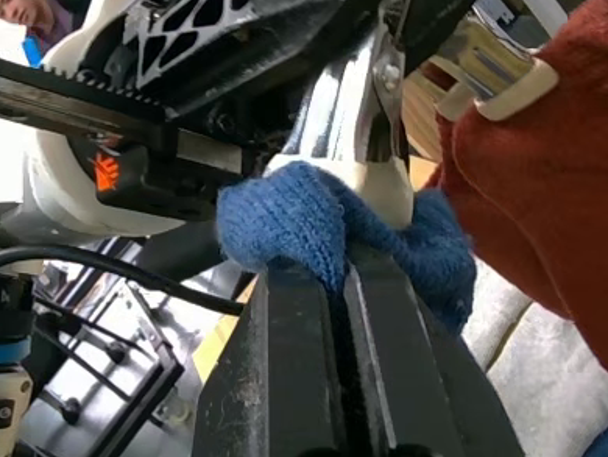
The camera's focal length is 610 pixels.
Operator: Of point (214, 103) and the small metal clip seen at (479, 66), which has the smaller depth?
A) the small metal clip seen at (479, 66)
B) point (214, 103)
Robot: B
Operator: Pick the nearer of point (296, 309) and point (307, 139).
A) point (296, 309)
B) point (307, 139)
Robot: A
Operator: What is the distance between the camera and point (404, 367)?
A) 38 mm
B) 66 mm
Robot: B
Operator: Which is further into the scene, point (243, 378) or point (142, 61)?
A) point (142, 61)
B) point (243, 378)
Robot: A
